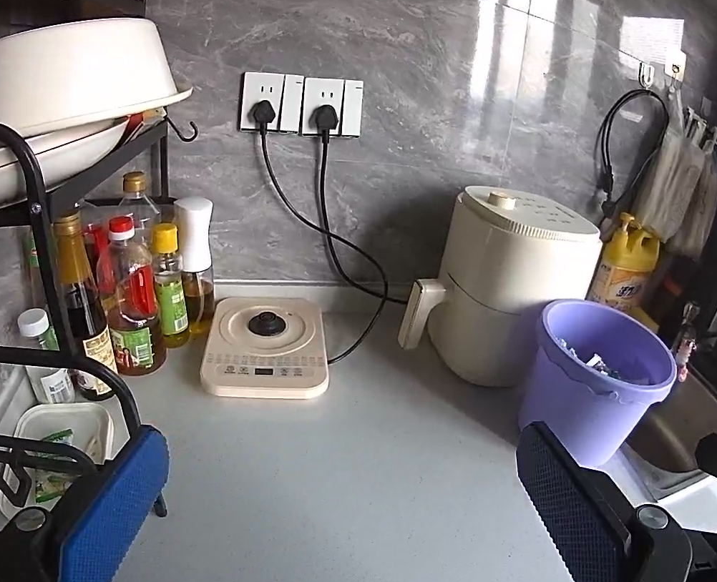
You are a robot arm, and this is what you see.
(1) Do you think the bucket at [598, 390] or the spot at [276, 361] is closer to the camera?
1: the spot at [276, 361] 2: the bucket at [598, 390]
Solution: 2: the bucket at [598, 390]
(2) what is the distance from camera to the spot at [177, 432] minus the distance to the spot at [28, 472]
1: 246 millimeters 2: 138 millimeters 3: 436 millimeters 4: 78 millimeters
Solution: 2: 138 millimeters
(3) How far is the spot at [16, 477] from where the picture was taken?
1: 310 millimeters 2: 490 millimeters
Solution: 1: 310 millimeters
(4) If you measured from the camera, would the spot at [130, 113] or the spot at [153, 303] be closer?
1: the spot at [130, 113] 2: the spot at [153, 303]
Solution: 1: the spot at [130, 113]
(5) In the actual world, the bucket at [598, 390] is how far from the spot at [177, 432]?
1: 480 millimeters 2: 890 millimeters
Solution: 1: 480 millimeters
